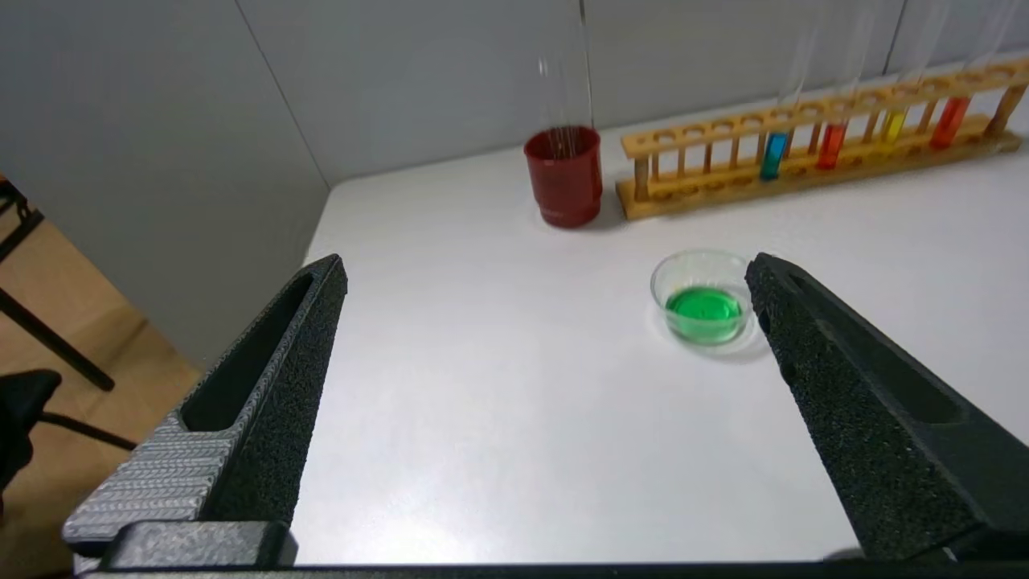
> Edge to edge, how wide is the red cup?
A: 0.07 meters B: 0.15 meters C: 0.03 meters
A
> Can you tell how far the red cup is from the camera?
A: 0.30 meters B: 0.93 meters C: 0.53 meters
C
> Need the red cup's length.
A: 0.04 meters B: 0.06 meters C: 0.11 meters
C
